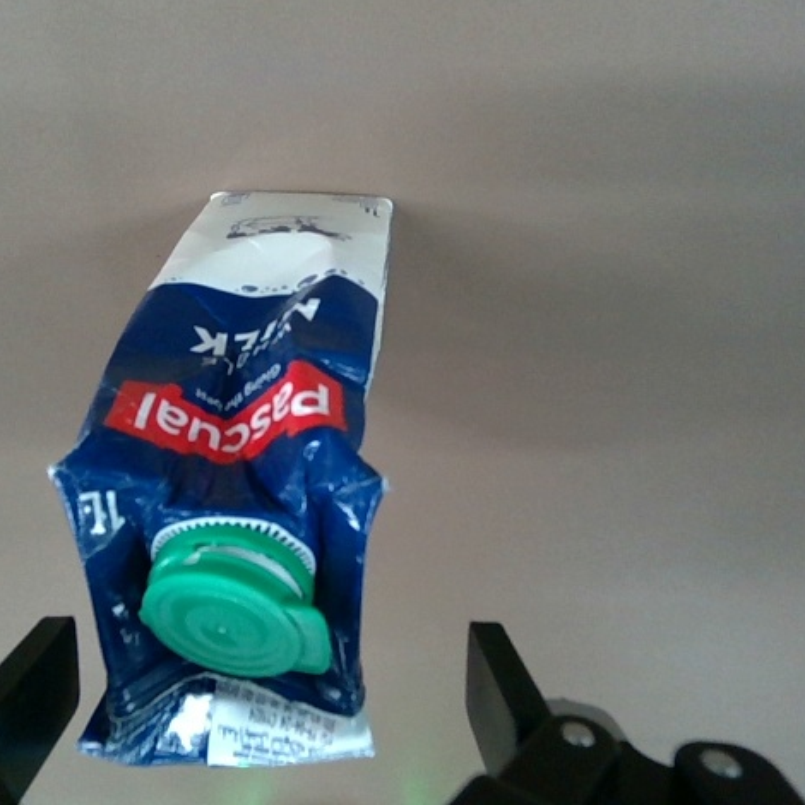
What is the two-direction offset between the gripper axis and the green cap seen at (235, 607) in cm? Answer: 0.4 cm to the left; 3.0 cm up.
